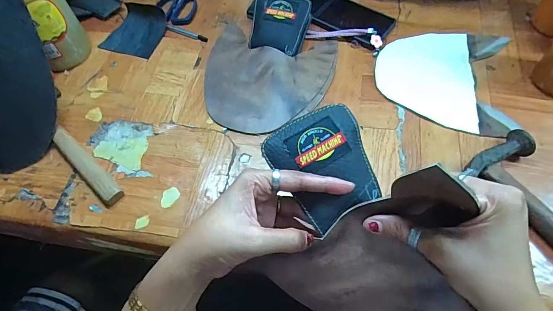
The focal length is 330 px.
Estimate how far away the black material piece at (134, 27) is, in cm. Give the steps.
Opposite edges: (154, 5), (123, 53)
Physical span ≈ 10.1 cm
Span in pixels = sqrt((154 - 123)^2 + (53 - 5)^2) = 57 px
Depth = focal length * physical span / span in pixels = 330 * 10.1 / 57 = 58.5 cm
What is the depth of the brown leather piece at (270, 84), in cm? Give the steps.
Opposite edges: (204, 76), (333, 76)
Physical span ≈ 19.8 cm
Span in pixels = 333 - 204 = 129 px
Depth = focal length * physical span / span in pixels = 330 * 19.8 / 129 = 50.7 cm
